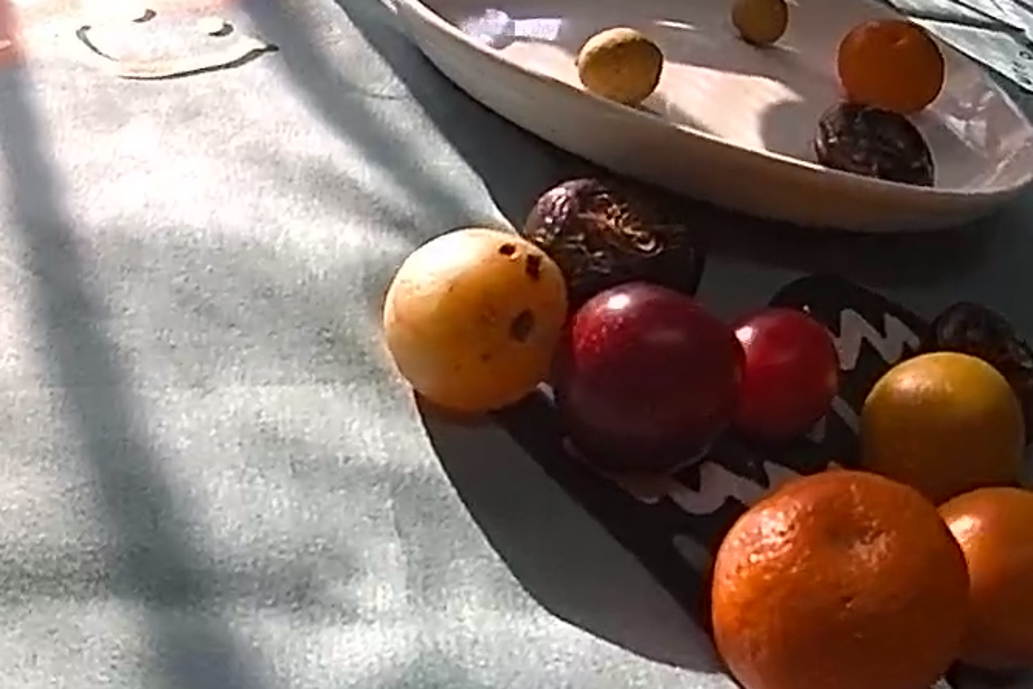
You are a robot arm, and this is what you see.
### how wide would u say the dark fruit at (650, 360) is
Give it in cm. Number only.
3.7

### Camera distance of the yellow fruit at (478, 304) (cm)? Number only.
18.6

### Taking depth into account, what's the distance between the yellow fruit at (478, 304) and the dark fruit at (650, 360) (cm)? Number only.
3.6

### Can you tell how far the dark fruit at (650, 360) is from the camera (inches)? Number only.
7.3

